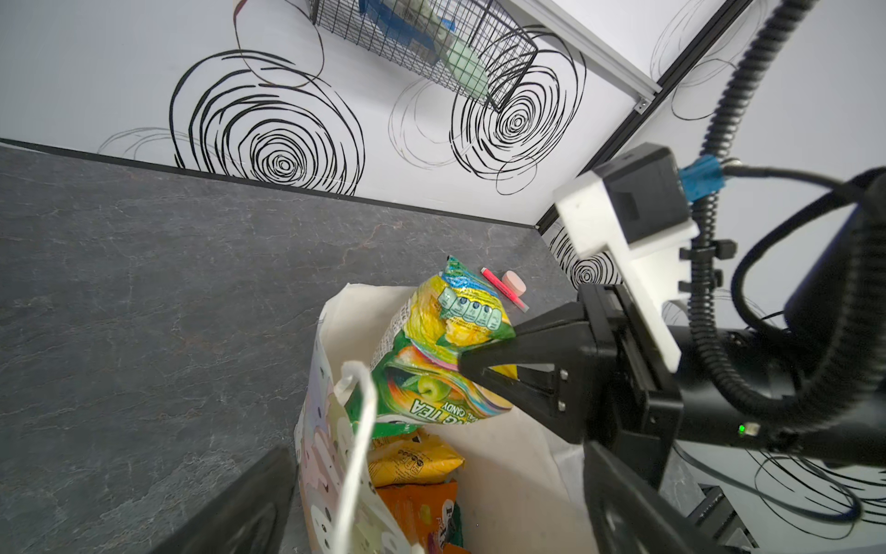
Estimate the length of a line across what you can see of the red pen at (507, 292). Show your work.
Actual size ≈ 13.5 cm
Edges: (482, 269), (527, 310)
Size in the image = √((527 − 482)² + (310 − 269)²) = 61 px
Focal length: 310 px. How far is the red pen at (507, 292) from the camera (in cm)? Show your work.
Distance from the camera = focal length × actual size ÷ size in the image = 310 × 13.5 ÷ 61 = 68.6 cm
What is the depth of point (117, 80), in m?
0.430
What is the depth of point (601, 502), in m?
0.084
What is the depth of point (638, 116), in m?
0.778
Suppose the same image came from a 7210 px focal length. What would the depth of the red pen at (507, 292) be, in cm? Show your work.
Distance from the camera = focal length × actual size ÷ size in the image = 7210 × 13.5 ÷ 61 = 1595.7 cm
